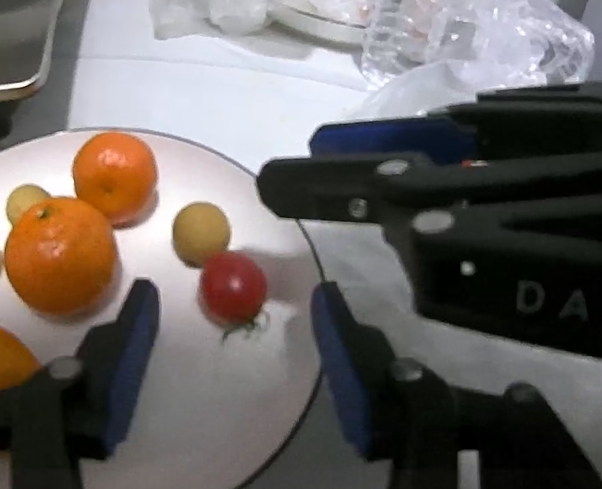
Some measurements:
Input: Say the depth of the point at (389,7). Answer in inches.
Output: Around 12 inches.
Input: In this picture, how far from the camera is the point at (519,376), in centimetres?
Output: Around 18 centimetres.
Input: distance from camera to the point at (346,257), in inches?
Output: Around 8 inches.
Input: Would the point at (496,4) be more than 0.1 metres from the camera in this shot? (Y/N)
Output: Y.
